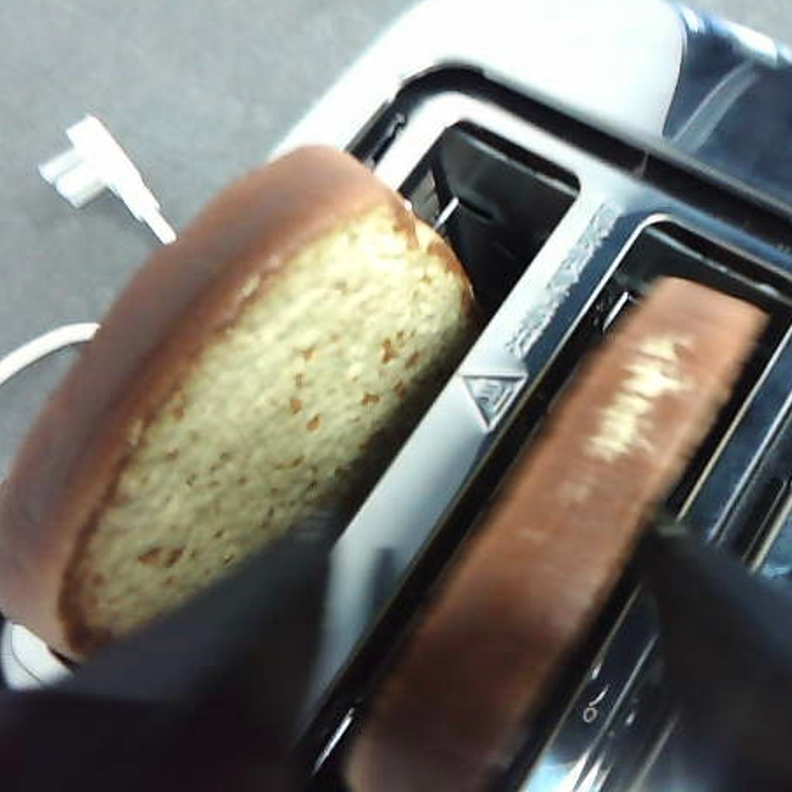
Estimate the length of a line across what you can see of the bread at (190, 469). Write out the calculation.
True size ≈ 10.4 cm
Opposite edges: (65, 653), (384, 188)
Apparent size = √((384 − 65)² + (653 − 188)²) = 564 px
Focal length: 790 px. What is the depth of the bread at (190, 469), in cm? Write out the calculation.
Depth = focal length × true size ÷ apparent size = 790 × 10.4 ÷ 564 = 14.6 cm
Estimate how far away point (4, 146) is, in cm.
43.3
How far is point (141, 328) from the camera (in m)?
0.14
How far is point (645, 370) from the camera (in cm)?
14.2
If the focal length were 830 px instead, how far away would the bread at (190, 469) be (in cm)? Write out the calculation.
Depth = focal length × true size ÷ apparent size = 830 × 10.4 ÷ 564 = 15.3 cm
